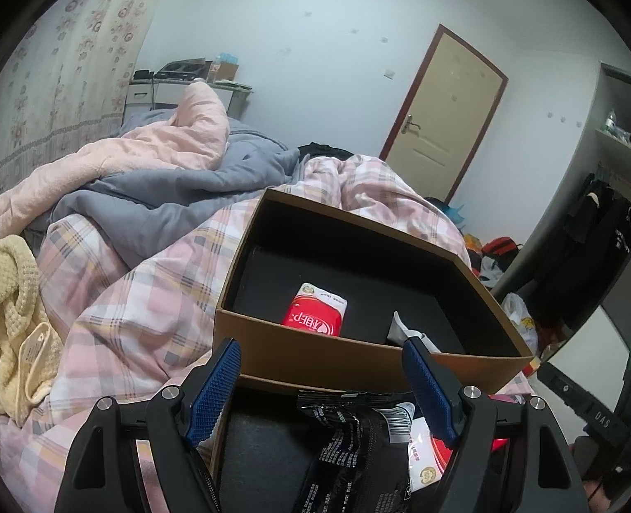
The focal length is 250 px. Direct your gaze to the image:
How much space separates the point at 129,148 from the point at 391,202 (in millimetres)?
537

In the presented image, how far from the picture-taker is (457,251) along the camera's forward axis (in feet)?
1.406

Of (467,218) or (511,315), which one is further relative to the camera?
(467,218)

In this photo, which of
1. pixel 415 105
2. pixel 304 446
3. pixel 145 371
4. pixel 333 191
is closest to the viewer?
pixel 304 446

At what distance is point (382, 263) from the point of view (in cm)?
36.4

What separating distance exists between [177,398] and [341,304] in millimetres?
203

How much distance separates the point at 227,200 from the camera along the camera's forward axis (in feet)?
1.304

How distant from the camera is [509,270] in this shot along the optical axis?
3.464 feet

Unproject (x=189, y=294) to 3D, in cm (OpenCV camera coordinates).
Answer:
(-14.3, 4.1, 26.1)

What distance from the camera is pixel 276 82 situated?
5.422 feet

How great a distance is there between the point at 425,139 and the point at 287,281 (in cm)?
225.4

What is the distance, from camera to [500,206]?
1.690 metres

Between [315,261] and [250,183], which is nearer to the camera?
[315,261]

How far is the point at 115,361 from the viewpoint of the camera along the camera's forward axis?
17.2cm

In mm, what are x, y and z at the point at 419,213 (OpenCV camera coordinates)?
(213, -90, 488)

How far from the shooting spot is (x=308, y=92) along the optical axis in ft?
5.653

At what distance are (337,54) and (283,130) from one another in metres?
0.795

